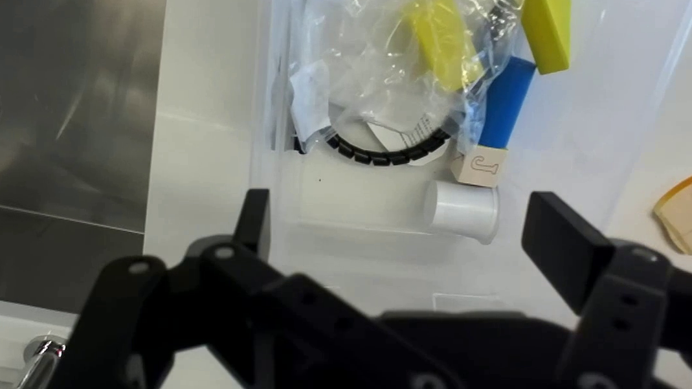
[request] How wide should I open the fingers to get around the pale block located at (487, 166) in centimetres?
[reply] 3.4
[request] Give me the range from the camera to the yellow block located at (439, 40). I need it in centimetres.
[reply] 30.1
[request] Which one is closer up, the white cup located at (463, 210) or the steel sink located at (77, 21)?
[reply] white cup
